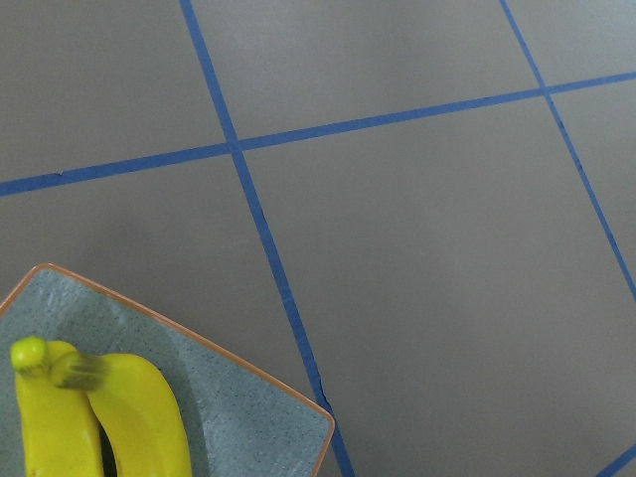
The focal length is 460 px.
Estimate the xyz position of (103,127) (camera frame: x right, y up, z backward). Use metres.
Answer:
(-0.167, 0.088, -0.359)

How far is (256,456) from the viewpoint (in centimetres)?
29.4

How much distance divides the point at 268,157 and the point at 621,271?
0.43 m

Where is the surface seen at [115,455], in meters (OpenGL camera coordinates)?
(-0.110, -0.117, -0.250)

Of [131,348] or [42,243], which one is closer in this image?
[131,348]

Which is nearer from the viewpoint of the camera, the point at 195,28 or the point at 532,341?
the point at 195,28

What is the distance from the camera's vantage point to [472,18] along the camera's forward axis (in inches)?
21.76

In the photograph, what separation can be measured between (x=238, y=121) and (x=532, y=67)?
39.0cm

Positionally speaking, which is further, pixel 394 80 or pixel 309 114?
pixel 394 80

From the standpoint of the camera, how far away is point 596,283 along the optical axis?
51.5cm

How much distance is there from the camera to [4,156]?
328 mm

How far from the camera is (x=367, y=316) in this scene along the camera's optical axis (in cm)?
40.2

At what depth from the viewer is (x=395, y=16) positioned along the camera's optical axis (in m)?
0.51

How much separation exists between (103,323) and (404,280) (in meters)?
0.26

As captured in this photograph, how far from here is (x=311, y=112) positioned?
43.4cm

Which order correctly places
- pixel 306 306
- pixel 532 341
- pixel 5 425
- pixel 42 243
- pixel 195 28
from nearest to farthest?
pixel 5 425 < pixel 42 243 < pixel 306 306 < pixel 195 28 < pixel 532 341

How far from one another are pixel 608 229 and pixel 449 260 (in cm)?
24.0

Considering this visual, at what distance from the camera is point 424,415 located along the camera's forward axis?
15.65 inches

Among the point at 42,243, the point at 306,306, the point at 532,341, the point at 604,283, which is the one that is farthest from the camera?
the point at 604,283

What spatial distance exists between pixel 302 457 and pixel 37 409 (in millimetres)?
155

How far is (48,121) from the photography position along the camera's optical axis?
34.5 cm

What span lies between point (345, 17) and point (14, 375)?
428 millimetres

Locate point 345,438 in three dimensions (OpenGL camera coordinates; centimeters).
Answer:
(2.2, -15.8, -36.7)
